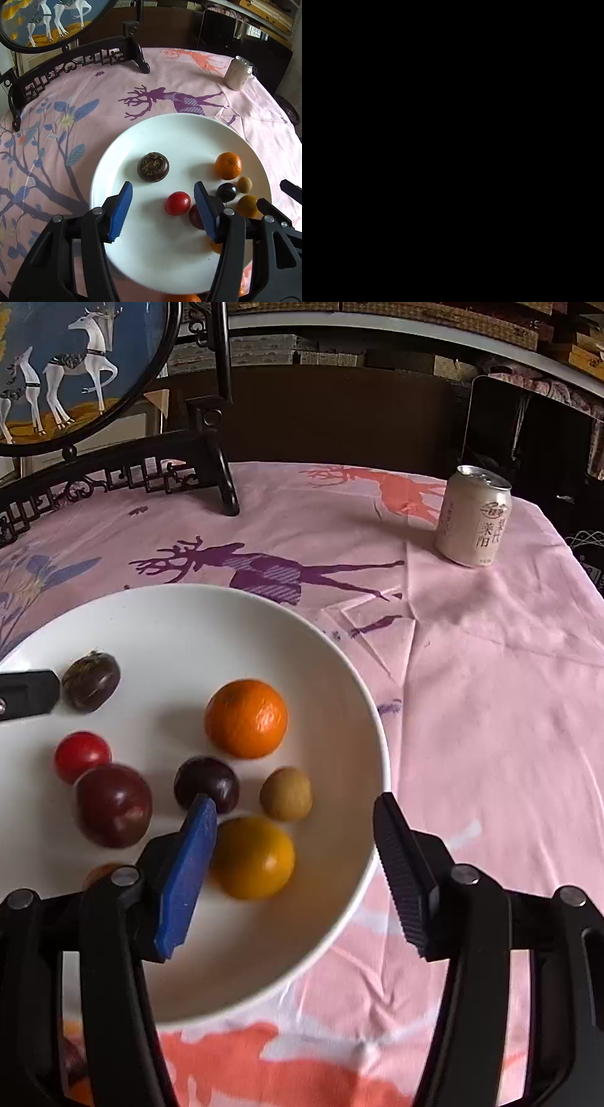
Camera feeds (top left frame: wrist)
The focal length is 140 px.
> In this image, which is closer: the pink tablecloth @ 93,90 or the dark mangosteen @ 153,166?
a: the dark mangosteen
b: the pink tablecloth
a
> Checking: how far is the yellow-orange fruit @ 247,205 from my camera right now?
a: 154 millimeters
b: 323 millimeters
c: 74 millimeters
a
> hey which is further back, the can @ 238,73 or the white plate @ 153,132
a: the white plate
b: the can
b
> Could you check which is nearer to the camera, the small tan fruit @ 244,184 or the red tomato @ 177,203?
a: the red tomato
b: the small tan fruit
a
